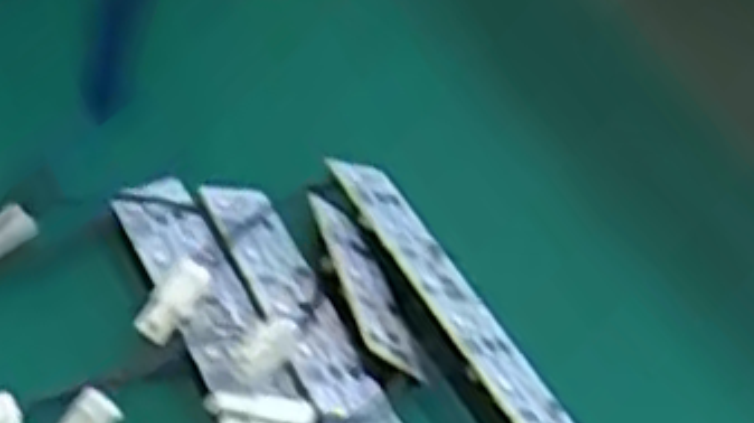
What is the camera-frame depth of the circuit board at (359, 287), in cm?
39.3
